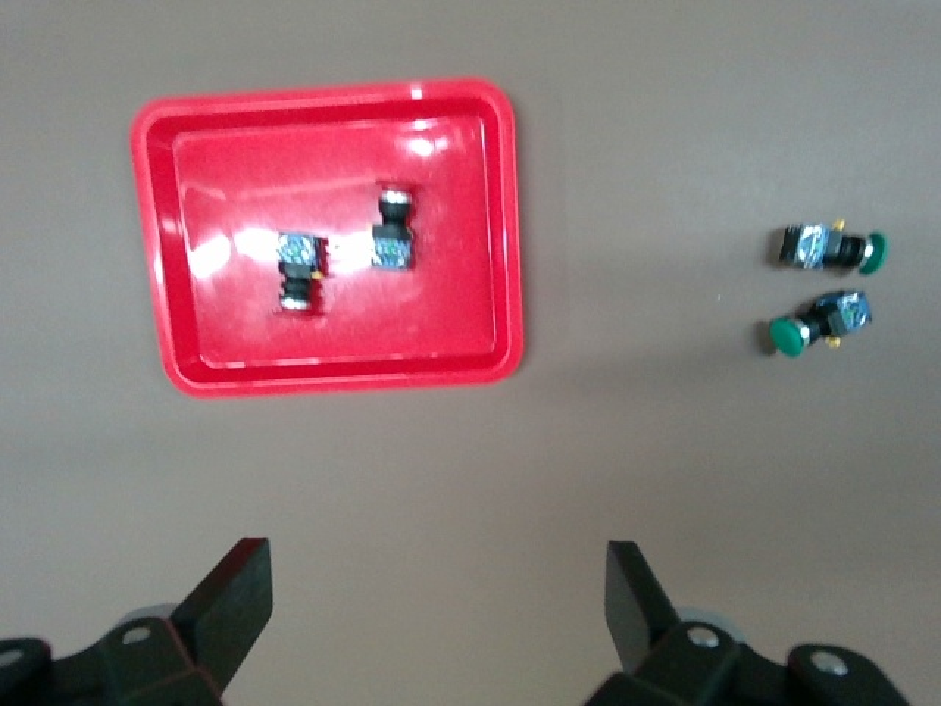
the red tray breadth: 33.3cm.
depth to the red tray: 52.1cm.
